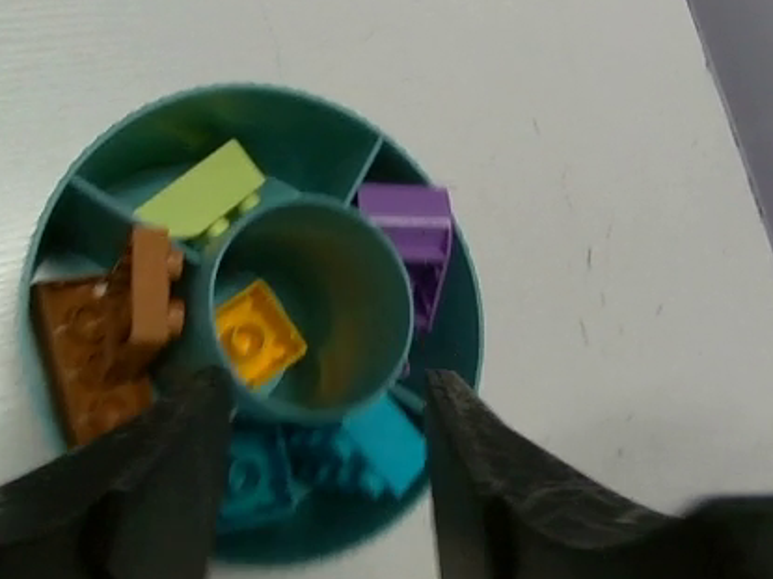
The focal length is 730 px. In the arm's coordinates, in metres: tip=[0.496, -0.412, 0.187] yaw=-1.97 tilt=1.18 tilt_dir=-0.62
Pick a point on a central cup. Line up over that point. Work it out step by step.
Central cup: pixel (334, 272)
Spot straight below the gripper: (244, 405)
Gap right in the picture ≈ 0.035 m
Gap up in the picture ≈ 0.046 m
Picture right, in the arm's axes = (cos(yaw), sin(yaw)) = (cos(-1.97), sin(-1.97)) = (-0.389, -0.921)
Picture up, in the arm's axes = (-sin(yaw), cos(yaw)) = (0.921, -0.389)
Move = gap right · picture right + gap up · picture up = 0.035 · (-0.389, -0.921) + 0.046 · (0.921, -0.389) = (0.029, -0.050) m
Target = tip + move = (0.496, -0.412) + (0.029, -0.050) = (0.525, -0.462) m
Length of the move = √(0.029² + (-0.050)²) = 0.058 m
Lined up before moving (within 0.02 m)? 0.058 ≥ 0.02, so no
